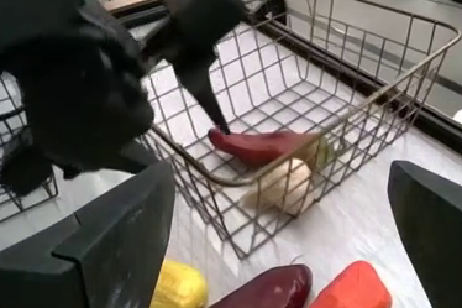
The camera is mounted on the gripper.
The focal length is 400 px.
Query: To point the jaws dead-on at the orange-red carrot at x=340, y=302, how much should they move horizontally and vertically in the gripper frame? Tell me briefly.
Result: You'd move 54mm right and 161mm down.
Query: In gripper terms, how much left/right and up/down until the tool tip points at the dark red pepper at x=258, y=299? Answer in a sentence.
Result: The alignment correction needed for the dark red pepper at x=258, y=299 in the gripper frame is 1mm left and 166mm down.
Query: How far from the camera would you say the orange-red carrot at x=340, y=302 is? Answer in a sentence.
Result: The range from the camera to the orange-red carrot at x=340, y=302 is 272mm.
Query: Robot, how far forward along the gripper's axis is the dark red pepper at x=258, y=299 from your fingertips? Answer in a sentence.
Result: For the fingertips to be even with the dark red pepper at x=258, y=299, the arm must advance 121mm.
